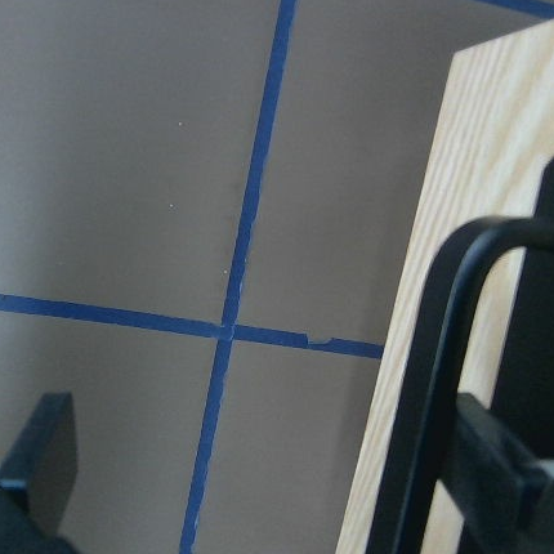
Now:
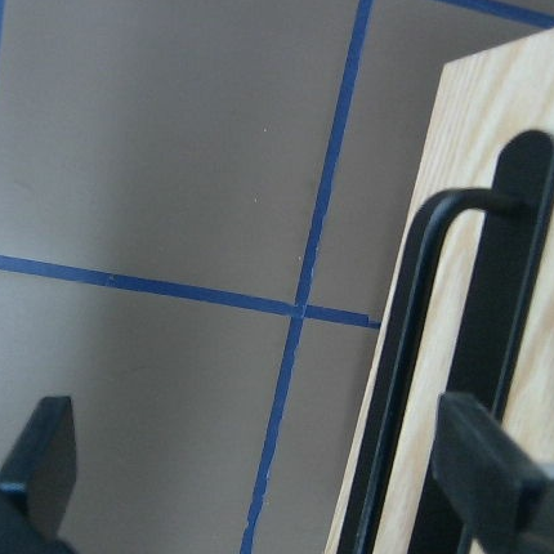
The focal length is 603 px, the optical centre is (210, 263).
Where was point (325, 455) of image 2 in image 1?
[261, 494]
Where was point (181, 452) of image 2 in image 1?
[94, 499]
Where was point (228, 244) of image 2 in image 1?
[142, 257]
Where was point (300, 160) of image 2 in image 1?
[223, 158]
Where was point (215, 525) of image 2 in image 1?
out of view
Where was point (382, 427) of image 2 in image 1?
moved
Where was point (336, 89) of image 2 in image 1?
[263, 76]
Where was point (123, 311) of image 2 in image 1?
[18, 338]
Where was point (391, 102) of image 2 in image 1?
[326, 91]
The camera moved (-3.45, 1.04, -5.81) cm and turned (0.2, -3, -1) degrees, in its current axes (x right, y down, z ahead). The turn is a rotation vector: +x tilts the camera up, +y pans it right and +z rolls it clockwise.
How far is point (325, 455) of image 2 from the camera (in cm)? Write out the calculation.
Same point in image 1: (261, 494)
Lens distortion: small
Without the rotation = (261, 494) rotated by (-0.2, 3, 1) degrees = (289, 499)
Parallax in y = 499 - 455 = 44 px
Pixels from centre = 499 - 263 = 236 px
Depth = (focal length · move down - pixels from centre · move ahead) / parallax = (603 · 1.04 - 236 · (-5.81)) / 44 = (627.12 - (-1371.16)) / 44 = 1998.28 / 44 = 45.4 cm
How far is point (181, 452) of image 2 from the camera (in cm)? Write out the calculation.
Same point in image 1: (94, 499)
Lens distortion: small
Without the rotation = (94, 499) rotated by (-0.2, 3, 1) degrees = (122, 498)
Parallax in x = 122 - 181 = -59 px
Pixels from centre = 122 - 210 = -88 px
Depth = (focal length · move right - pixels from centre · move ahead) / parallax = (603 · (-3.45) - (-88) · (-5.81)) / (-59) = (-2080.35 - 511.28) / (-59) = -2591.63 / (-59) = 43.9 cm
